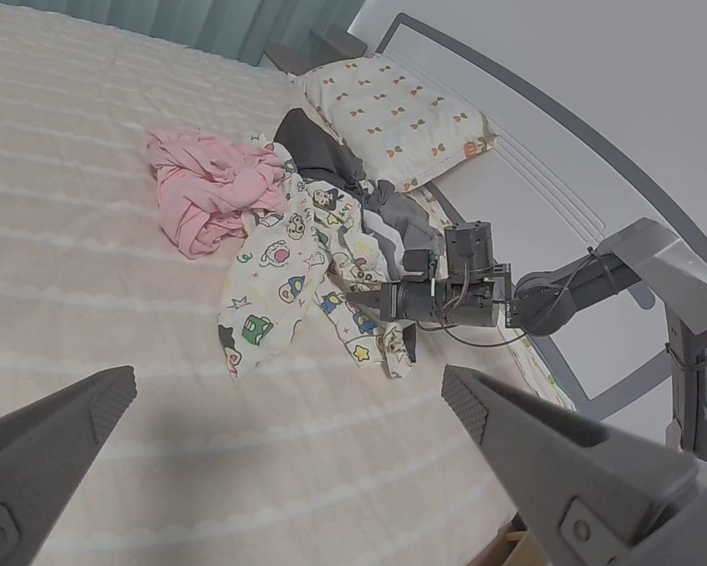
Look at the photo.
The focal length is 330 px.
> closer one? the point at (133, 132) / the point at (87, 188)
The point at (87, 188).
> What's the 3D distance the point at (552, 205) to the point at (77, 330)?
97.4cm.
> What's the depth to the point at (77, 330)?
26.0cm.
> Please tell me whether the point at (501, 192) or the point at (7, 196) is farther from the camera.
The point at (501, 192).
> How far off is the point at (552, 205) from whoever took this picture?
78.6cm.
